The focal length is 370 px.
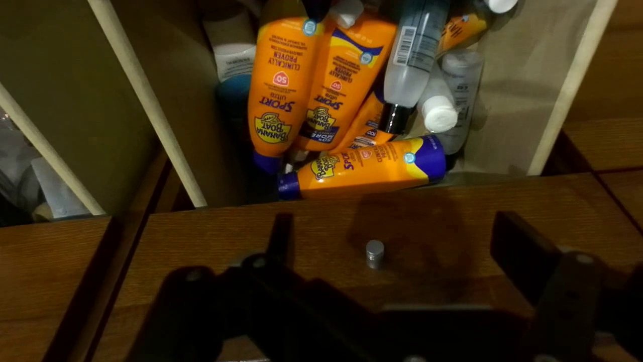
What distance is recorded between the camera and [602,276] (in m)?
0.107

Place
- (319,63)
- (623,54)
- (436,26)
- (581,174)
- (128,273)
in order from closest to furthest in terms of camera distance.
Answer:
(128,273)
(581,174)
(436,26)
(319,63)
(623,54)

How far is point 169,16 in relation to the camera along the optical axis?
27.7 cm

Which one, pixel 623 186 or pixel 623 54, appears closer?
pixel 623 186

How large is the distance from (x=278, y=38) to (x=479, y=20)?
185 millimetres

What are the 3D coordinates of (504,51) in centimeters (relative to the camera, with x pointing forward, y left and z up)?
(33.0, -16.2, 11.8)

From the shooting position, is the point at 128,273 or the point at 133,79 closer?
the point at 133,79

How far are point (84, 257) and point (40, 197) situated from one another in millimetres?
122

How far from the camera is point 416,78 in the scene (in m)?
0.326

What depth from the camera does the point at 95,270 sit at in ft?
0.874

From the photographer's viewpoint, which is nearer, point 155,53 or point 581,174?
point 155,53

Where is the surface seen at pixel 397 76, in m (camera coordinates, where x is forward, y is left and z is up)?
(0.329, -0.066, 0.095)

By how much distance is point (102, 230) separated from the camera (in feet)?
0.932

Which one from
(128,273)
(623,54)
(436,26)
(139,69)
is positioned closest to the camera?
(139,69)

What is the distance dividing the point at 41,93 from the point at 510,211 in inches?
12.07

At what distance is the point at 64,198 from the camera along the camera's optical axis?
329mm

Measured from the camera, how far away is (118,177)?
13.15 inches

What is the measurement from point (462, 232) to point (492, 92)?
17.9 centimetres

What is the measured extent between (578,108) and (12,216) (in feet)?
1.669

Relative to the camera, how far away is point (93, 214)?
31.5cm

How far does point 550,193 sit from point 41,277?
366 mm

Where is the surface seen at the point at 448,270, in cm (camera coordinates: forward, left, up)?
(23.0, -7.8, -5.5)

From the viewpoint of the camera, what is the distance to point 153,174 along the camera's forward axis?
359 mm
